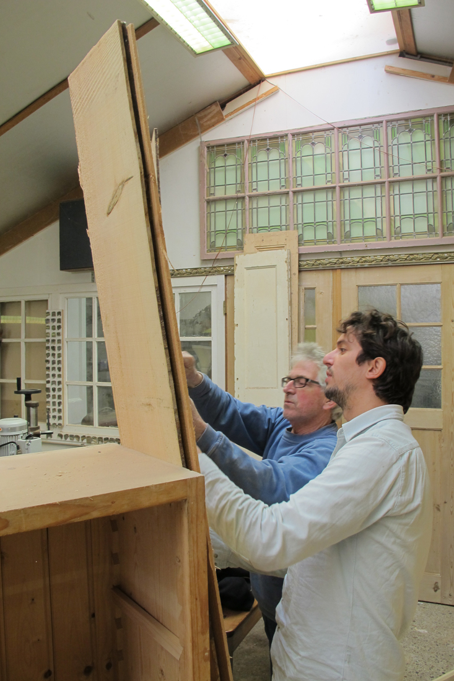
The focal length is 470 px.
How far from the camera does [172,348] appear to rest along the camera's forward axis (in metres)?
0.63

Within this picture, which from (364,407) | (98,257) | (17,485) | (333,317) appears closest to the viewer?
(17,485)

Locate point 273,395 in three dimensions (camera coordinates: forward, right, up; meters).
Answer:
(3.14, 0.31, -0.37)

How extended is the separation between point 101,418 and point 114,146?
339 centimetres

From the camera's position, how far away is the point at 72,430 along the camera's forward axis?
387 centimetres

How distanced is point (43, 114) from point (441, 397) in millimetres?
3164

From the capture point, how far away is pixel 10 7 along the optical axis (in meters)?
2.34

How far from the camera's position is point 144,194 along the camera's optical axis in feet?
2.06

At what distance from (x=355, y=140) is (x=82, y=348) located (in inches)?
103

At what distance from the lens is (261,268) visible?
3.24 metres

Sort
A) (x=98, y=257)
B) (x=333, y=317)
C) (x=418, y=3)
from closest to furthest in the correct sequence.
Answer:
(x=98, y=257), (x=418, y=3), (x=333, y=317)

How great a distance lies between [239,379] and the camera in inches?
128

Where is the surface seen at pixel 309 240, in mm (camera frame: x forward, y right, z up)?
(3232, 568, 690)

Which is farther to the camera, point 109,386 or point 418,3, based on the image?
point 109,386

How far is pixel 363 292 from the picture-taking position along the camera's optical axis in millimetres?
3150

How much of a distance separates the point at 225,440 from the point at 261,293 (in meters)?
2.27

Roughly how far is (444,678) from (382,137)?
9.56 feet

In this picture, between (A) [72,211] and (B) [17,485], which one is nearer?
(B) [17,485]

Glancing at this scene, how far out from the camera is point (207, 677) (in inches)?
23.4

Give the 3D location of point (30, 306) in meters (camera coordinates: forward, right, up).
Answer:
(4.14, -1.74, 0.30)

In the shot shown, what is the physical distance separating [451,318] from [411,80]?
1.56m

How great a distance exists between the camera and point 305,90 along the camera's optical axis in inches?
128
